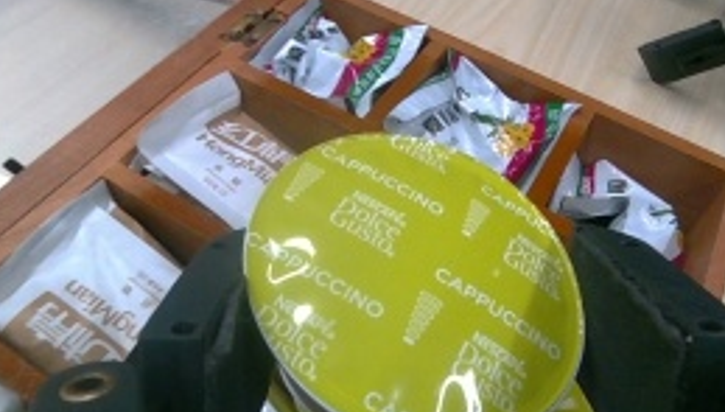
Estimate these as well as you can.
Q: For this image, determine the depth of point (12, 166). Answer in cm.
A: It's roughly 19.9 centimeters from the lens.
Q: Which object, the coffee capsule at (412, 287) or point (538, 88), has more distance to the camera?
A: I think point (538, 88).
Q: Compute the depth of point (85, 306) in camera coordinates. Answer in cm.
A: Roughly 18.0 centimeters from the viewpoint.
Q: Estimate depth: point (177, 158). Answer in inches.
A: About 8.1 inches from the camera.
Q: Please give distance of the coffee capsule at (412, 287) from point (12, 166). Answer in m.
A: Estimated: 0.166 meters.
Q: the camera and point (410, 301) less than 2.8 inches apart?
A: No.
